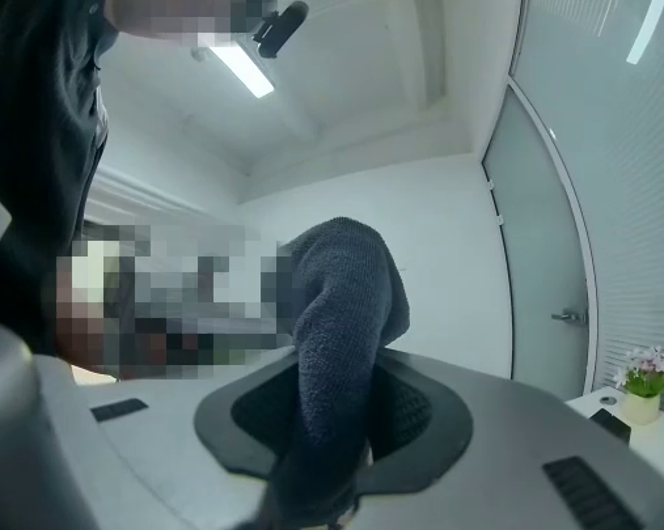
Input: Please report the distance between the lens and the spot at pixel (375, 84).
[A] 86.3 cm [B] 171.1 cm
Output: [B]
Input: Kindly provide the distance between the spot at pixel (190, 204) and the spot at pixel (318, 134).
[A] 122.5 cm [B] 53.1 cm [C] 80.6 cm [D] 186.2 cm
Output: [D]
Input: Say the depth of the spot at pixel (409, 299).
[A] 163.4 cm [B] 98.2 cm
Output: [A]
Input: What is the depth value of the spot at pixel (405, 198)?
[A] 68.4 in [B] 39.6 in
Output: [A]
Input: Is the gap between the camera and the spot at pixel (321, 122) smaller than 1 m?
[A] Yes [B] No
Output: [B]
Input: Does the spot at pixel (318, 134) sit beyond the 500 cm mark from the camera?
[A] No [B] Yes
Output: [A]
